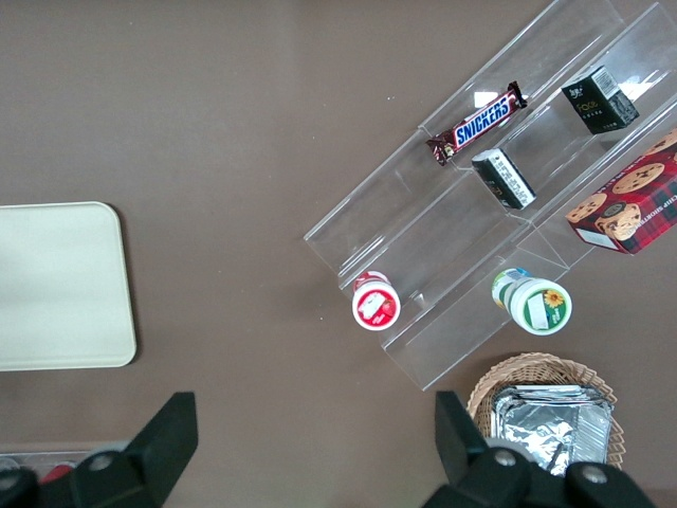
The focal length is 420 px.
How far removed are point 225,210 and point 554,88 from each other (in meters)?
0.486

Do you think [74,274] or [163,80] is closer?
[163,80]

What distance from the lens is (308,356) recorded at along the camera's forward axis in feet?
2.159

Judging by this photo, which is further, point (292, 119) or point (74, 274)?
point (74, 274)

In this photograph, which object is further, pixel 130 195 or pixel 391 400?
pixel 391 400

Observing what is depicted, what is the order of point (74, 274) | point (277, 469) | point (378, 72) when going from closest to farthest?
point (378, 72) < point (74, 274) < point (277, 469)

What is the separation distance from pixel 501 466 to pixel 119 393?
28.62 inches

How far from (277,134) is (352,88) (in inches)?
4.92

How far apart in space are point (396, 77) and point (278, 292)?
356 millimetres

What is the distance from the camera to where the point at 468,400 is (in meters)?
0.666

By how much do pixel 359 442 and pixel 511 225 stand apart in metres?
0.417

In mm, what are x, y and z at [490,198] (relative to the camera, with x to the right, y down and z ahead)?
(214, -77, 619)

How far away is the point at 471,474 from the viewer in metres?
0.095

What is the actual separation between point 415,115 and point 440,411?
20.91 inches

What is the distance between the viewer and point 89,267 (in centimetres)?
64.0

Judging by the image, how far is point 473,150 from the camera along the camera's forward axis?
1.899ft

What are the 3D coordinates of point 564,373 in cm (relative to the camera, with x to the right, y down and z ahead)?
(32.6, 18.2, 62.9)

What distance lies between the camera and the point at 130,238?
634 millimetres

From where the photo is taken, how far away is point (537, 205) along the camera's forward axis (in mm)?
575

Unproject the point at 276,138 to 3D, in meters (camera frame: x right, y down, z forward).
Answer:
(-0.099, -0.163, 0.605)

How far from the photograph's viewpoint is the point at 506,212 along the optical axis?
2.006 ft

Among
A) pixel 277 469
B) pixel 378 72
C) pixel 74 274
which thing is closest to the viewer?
pixel 378 72

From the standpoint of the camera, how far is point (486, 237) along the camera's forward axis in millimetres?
627
